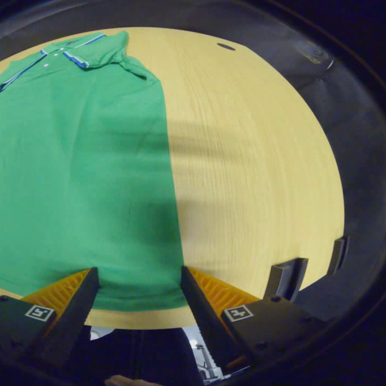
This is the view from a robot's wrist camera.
Looking at this photo, is the spot at (91, 162) or the spot at (37, 294) farther from where the picture was taken?
spot at (91, 162)
Tell me the distance between the camera and the shirt at (59, 177). Use cm.
11.7
Can you tell how far the spot at (275, 164) is from the camera? Use cm.
19.0
Determine whether the spot at (88, 249) is located at a distance greater than 5 cm from the camera.
Yes
the depth at the spot at (166, 317)? Use cm.
12.3
I'd like to know the distance between the spot at (166, 317) and the shirt at (59, 177). Use cm.
18.3
Does the spot at (114, 121) sit beyond the 10 cm mark from the camera?
Yes
